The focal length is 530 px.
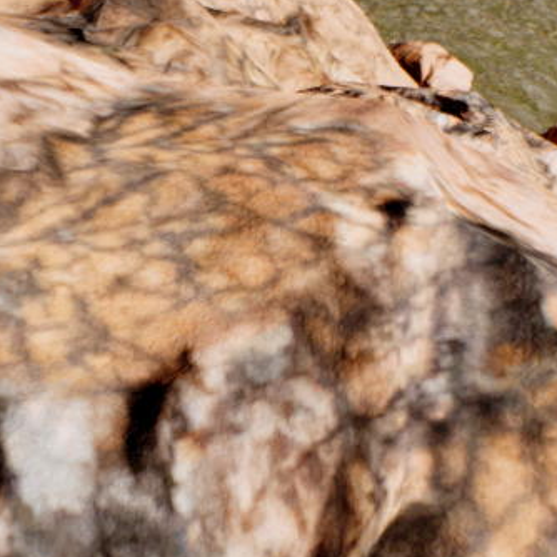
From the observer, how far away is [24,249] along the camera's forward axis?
319cm

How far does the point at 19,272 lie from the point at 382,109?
10.00 ft

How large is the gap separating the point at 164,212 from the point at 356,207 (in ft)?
4.02

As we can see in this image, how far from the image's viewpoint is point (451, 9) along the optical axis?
2342 cm

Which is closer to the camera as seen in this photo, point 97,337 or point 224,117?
point 97,337

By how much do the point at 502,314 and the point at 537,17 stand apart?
25730mm

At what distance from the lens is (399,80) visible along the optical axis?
16.6 metres

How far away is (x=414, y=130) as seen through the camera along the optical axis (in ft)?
14.5

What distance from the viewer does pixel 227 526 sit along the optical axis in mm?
2564

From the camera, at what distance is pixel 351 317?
311 cm

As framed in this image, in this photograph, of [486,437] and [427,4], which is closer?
[486,437]

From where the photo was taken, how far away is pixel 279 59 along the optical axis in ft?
42.8

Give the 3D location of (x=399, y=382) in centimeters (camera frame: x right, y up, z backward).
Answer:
(73, -63, -333)

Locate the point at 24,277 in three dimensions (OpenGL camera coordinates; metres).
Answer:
(-1.49, 0.01, -3.04)

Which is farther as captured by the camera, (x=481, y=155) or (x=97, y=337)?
(x=481, y=155)

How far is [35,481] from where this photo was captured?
7.68 ft

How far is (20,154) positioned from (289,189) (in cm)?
190

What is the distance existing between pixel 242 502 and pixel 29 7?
13.1 metres

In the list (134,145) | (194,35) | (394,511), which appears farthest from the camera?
(194,35)

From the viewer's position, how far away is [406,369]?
3356 millimetres

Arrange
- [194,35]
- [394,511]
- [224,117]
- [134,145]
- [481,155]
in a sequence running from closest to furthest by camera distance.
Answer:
[394,511]
[134,145]
[224,117]
[481,155]
[194,35]

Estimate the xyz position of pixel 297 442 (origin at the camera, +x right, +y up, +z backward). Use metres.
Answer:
(0.10, -0.89, -2.97)

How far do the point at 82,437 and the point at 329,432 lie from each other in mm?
1352
